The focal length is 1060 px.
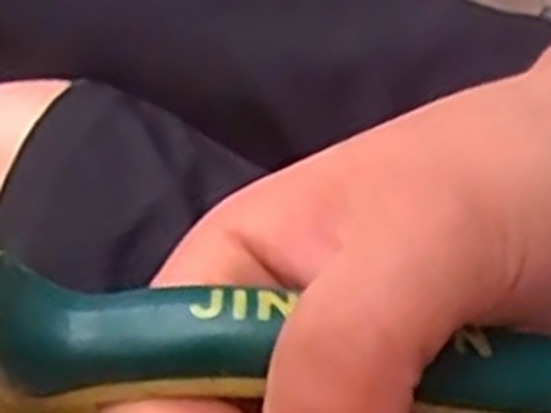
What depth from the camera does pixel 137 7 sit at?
408 mm

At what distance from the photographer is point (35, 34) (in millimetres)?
396

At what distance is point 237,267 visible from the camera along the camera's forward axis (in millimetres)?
201

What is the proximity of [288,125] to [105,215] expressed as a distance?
0.291 ft

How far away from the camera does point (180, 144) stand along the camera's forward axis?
0.384 meters

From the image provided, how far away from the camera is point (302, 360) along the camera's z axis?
163 mm

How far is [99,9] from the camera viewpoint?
405 mm

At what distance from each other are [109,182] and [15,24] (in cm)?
8.4

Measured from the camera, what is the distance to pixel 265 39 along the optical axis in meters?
0.411

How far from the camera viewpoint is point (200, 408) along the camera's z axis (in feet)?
0.587

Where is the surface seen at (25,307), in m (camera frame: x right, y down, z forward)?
(-0.043, 0.017, 0.180)

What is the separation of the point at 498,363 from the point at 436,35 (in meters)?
0.255

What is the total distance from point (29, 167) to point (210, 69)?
0.089 meters

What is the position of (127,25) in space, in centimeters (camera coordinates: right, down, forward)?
(-5.8, -7.0, 40.5)

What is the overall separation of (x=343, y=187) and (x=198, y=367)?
0.046 meters

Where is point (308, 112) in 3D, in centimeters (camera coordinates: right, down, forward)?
(1.2, -3.6, 40.7)

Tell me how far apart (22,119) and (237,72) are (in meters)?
0.085

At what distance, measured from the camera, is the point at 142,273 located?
13.99 inches

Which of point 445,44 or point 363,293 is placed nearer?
point 363,293
